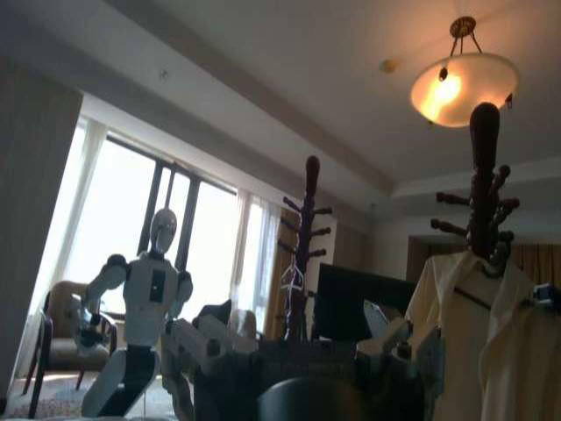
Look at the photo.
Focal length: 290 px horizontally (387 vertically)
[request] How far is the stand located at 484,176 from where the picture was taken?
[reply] The estimated depth of the stand located at 484,176 from the camera is 95 cm.
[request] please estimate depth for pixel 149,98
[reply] The z-distance from the camera to pixel 149,98 is 317 cm.
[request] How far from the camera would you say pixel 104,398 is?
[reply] Relative to the camera, pixel 104,398 sits at a depth of 157 cm.
